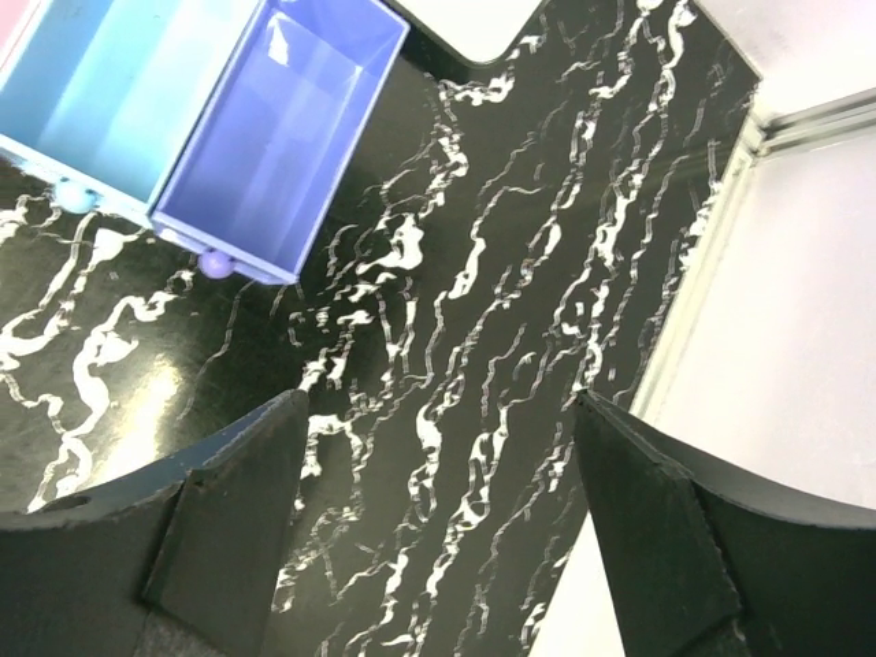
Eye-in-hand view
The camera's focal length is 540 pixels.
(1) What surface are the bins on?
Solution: A glossy black, white-veined marble-look surface.
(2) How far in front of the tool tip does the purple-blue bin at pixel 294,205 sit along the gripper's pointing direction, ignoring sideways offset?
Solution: ~21.2 cm
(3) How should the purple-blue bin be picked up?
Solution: Grip one thin side wall gently.
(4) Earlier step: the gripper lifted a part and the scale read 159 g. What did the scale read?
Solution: The scale read 159 g.
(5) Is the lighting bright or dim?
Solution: Bright
